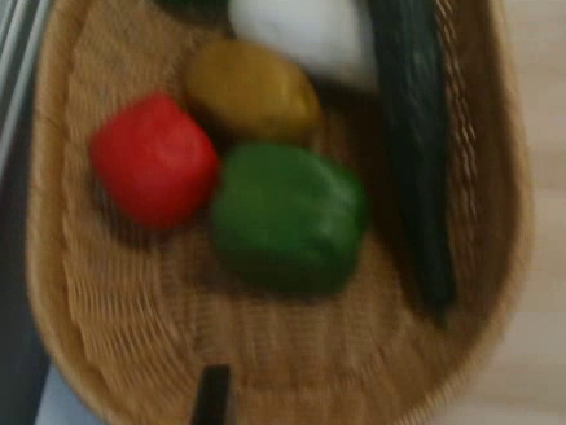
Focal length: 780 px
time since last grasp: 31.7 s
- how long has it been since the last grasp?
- it's been 31.7 s since the last grasp.
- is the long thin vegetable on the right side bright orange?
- no, it's dark green
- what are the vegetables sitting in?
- a woven wicker basket
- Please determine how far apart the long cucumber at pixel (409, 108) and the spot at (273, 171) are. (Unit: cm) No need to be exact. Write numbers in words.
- eight centimetres
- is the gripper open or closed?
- can't really tell, only a dark tip that might be part of it shows at the bottom edge.
